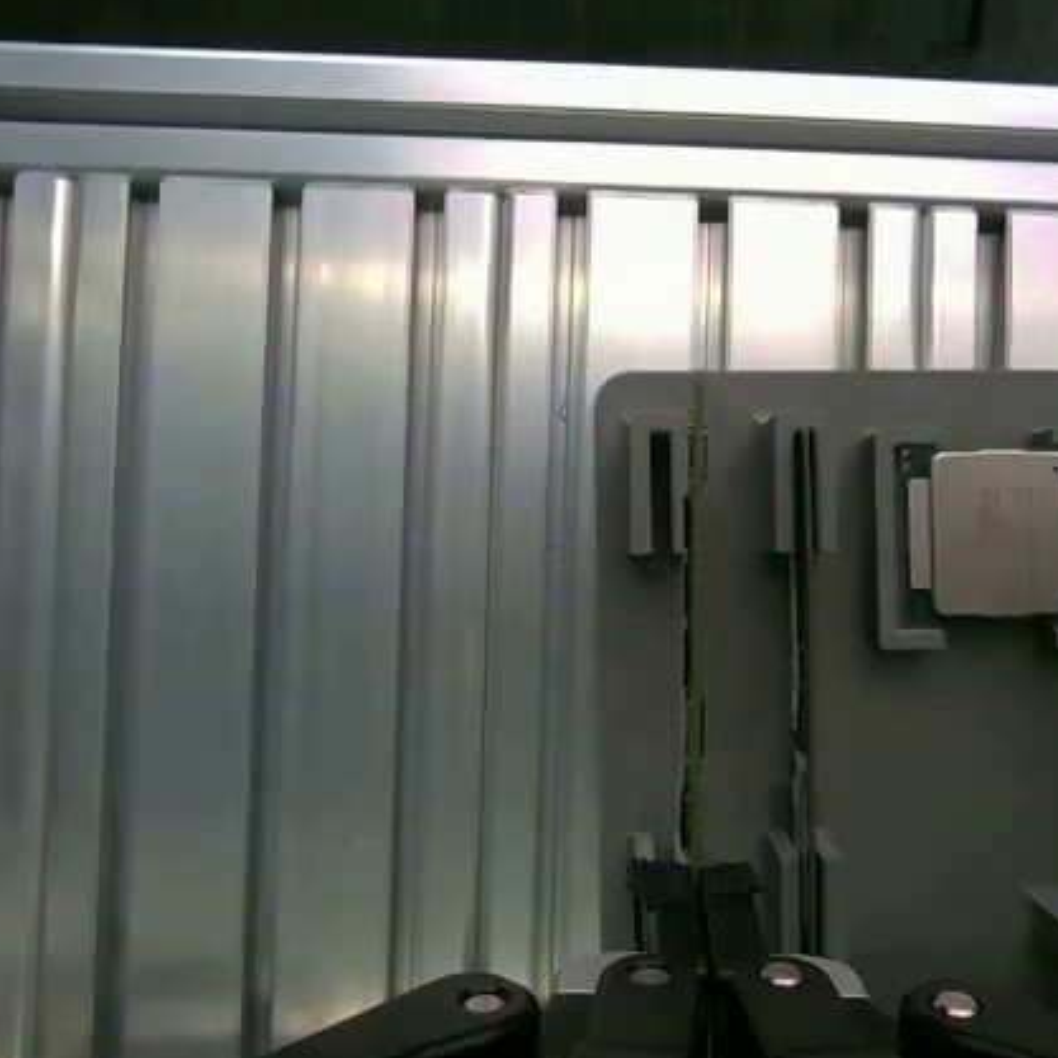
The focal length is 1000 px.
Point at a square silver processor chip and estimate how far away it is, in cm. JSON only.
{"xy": [1005, 531], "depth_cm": 25.9}
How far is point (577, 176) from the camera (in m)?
0.281
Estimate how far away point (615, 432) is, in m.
0.270
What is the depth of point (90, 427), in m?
0.273
